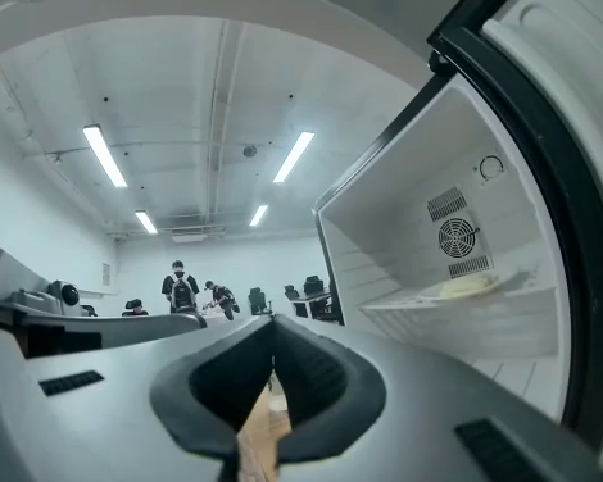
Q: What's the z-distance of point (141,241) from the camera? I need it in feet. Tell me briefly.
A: Its depth is about 12.9 feet.
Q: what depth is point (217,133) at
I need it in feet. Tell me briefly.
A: Its depth is about 7.8 feet.
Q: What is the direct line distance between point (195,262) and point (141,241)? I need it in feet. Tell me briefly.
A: They're about 5.1 feet apart.
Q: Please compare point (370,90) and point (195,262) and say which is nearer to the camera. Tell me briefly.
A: Point (370,90) is nearer the lens.
